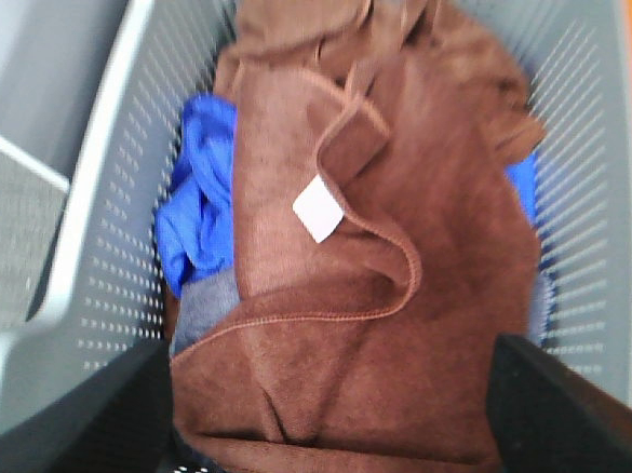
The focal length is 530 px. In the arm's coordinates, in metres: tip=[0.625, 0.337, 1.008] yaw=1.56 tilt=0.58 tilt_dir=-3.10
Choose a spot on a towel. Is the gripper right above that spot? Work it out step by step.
Towel: pixel (352, 323)
Going straight down, the gripper lands at: (330, 363)
Gap right in the image ≈ 0.011 m
Gap up in the image ≈ 0.021 m
Image right, in the arm's axes = (cos(yaw), sin(yaw)) = (cos(1.56), sin(1.56)) = (0.011, 1.000)
Image up, in the arm's axes = (-sin(yaw), cos(yaw)) = (-1.000, 0.011)
Move = gap right * image right + gap up * image up = 0.011 * (0.011, 1.000) + 0.021 * (-1.000, 0.011) = (-0.021, 0.011) m
Target = tip + move = (0.625, 0.337) + (-0.021, 0.011) = (0.604, 0.348) m
Distance to move = sqrt((-0.021)^2 + 0.011^2) = 0.024 m
Lined up (within 0.02 m)? 0.024 >= 0.02, so no
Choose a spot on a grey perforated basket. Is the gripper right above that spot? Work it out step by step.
Grey perforated basket: pixel (115, 216)
Going straight down, the gripper lands at: (330, 363)
Gap right in the image ≈ -0.118 m
Gap up in the image ≈ 0.076 m
Image right, in the arm's axes = (cos(yaw), sin(yaw)) = (cos(1.56), sin(1.56)) = (0.011, 1.000)
Image up, in the arm's axes = (-sin(yaw), cos(yaw)) = (-1.000, 0.011)
Move = gap right * image right + gap up * image up = -0.118 * (0.011, 1.000) + 0.076 * (-1.000, 0.011) = (-0.077, -0.117) m
Target = tip + move = (0.625, 0.337) + (-0.077, -0.117) = (0.548, 0.220) m
Distance to move = sqrt((-0.077)^2 + (-0.117)^2) = 0.140 m
Lined up (within 0.02 m)? 0.140 >= 0.02, so no
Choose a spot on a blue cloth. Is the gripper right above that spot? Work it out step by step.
Blue cloth: pixel (201, 206)
Going straight down, the gripper lands at: (330, 363)
Gap right in the image ≈ -0.088 m
Gap up in the image ≈ 0.099 m
Image right, in the arm's axes = (cos(yaw), sin(yaw)) = (cos(1.56), sin(1.56)) = (0.011, 1.000)
Image up, in the arm's axes = (-sin(yaw), cos(yaw)) = (-1.000, 0.011)
Move = gap right * image right + gap up * image up = -0.088 * (0.011, 1.000) + 0.099 * (-1.000, 0.011) = (-0.100, -0.087) m
Target = tip + move = (0.625, 0.337) + (-0.100, -0.087) = (0.525, 0.250) m
Distance to move = sqrt((-0.100)^2 + (-0.087)^2) = 0.133 m
Lined up (within 0.02 m)? 0.133 >= 0.02, so no
